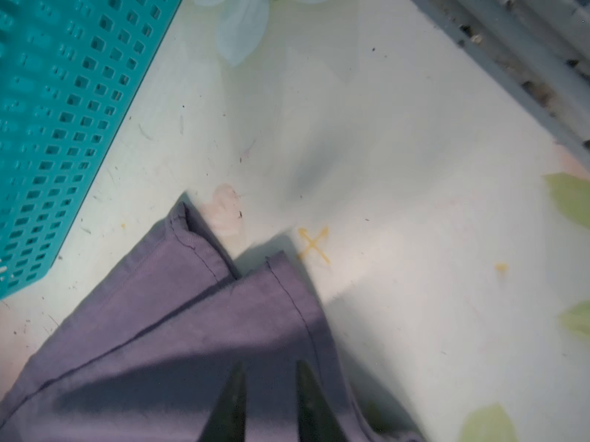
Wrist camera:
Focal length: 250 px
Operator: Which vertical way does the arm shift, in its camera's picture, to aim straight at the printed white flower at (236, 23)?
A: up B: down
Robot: A
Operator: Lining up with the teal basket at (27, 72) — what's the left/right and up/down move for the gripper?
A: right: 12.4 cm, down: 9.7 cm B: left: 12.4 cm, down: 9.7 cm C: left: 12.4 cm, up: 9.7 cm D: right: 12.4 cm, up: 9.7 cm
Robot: C
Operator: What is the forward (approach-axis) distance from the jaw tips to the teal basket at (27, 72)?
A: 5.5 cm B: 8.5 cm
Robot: B
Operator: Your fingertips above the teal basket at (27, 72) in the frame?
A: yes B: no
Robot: B
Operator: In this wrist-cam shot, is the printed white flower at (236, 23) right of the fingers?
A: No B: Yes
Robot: A
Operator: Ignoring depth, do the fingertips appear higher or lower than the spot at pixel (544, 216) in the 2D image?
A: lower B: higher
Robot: A
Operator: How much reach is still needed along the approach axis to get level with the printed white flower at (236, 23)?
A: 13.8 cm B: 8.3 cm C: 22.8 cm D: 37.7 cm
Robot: A
